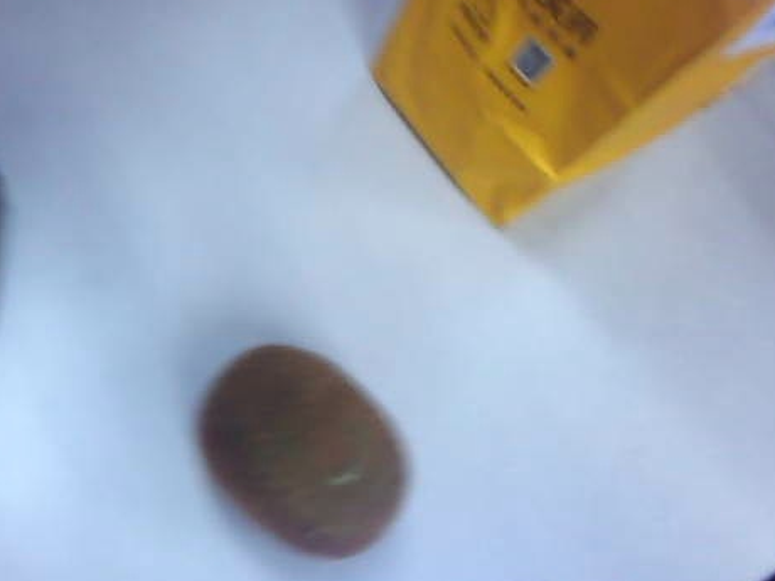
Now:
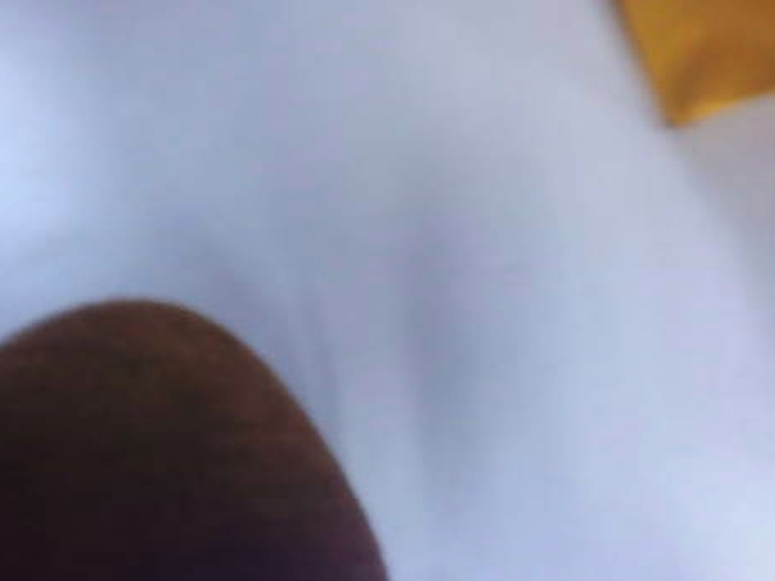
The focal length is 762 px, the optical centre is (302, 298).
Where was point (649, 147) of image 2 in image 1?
[488, 233]
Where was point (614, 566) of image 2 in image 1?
[531, 436]
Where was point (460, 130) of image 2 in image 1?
[396, 245]
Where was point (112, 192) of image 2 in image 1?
[248, 306]
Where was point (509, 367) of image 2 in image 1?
[451, 349]
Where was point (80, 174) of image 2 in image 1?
[232, 301]
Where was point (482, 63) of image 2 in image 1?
[397, 213]
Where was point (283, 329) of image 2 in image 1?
[339, 351]
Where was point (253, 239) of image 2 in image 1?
[315, 313]
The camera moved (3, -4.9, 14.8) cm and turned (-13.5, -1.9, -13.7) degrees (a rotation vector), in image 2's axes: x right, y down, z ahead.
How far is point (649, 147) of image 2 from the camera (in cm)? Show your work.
Match in image 1: (488, 233)
Lens distortion: small
With the camera's turn undone = (488, 233) rotated by (13.5, 1.9, 13.7) degrees = (556, 98)
Parallax in x = 556 - 649 = -93 px
Pixels from centre = 556 - 302 = 254 px
Depth = (focal length * move right - pixels from centre * move ahead) / parallax = (762 * 3 - 254 * 14.8) / (-93) = (2286 - 3759.2) / (-93) = -1473.2 / (-93) = 15.8 cm
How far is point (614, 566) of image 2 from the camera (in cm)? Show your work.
Match in image 1: (531, 436)
Lens distortion: small
With the camera's turn undone = (531, 436) rotated by (13.5, 1.9, 13.7) degrees = (536, 310)
Parallax in y = 310 - 566 = -256 px
Pixels from centre = 310 - 298 = 12 px
Depth = (focal length * move down - pixels from centre * move ahead) / parallax = (762 * (-4.9) - 12 * 14.8) / (-256) = (-3733.8 - 177.6) / (-256) = -3911.4 / (-256) = 15.3 cm
